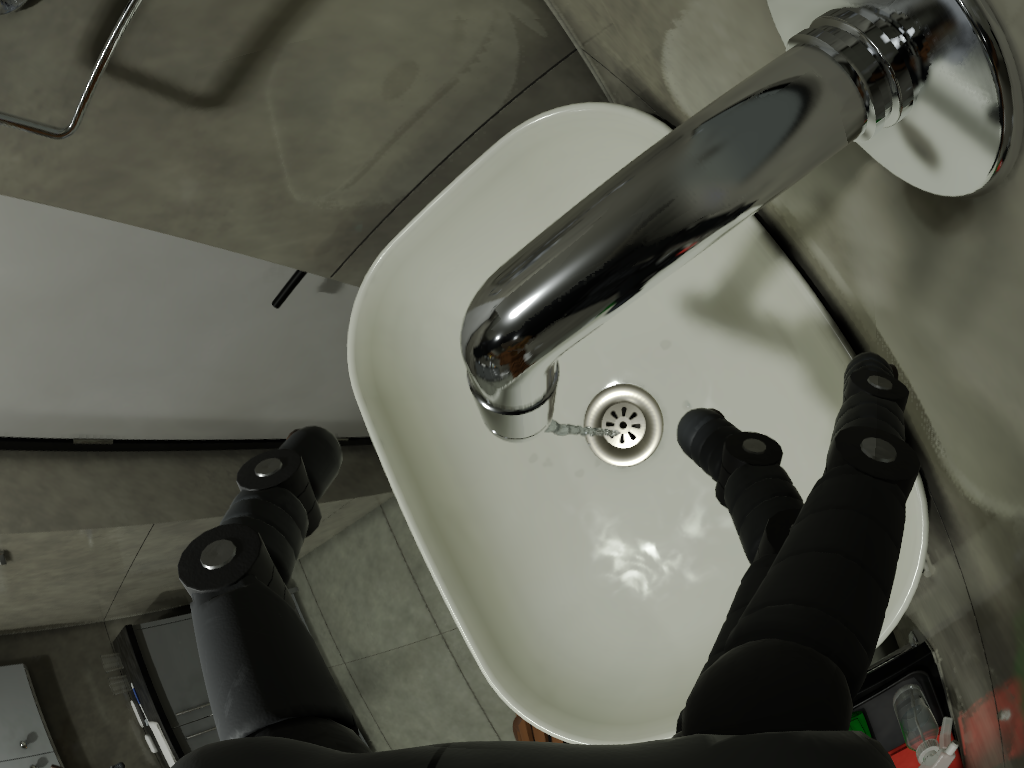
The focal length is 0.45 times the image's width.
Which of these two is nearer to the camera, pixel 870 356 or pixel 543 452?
pixel 870 356

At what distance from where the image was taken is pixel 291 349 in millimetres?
881

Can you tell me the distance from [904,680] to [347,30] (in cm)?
89.6

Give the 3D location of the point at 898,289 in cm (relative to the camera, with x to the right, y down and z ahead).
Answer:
(15.8, -3.9, 14.2)

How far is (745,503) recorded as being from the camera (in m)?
0.094

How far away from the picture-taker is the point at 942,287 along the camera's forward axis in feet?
0.350

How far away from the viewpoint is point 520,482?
1.418 feet

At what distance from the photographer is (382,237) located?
48.0 cm

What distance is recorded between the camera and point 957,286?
0.097 m

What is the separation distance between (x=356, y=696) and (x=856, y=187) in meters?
2.253

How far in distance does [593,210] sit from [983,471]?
0.678ft

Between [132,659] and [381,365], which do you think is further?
[132,659]

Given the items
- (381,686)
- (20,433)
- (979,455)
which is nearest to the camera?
(979,455)

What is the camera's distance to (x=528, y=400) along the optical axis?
0.128 m

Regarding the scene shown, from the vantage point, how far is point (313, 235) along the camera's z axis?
0.425m

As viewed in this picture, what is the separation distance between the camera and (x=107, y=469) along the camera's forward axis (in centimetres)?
75.7

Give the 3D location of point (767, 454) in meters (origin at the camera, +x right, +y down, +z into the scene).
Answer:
(0.064, 0.018, 0.104)

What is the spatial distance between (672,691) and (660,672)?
2.6cm

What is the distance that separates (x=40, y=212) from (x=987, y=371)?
0.801 meters

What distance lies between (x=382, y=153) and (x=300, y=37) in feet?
0.477

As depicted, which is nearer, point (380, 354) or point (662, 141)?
point (662, 141)

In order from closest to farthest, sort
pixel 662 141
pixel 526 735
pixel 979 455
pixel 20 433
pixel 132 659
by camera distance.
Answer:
pixel 662 141
pixel 979 455
pixel 20 433
pixel 526 735
pixel 132 659

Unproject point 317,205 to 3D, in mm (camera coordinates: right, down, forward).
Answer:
(-185, -170, 394)
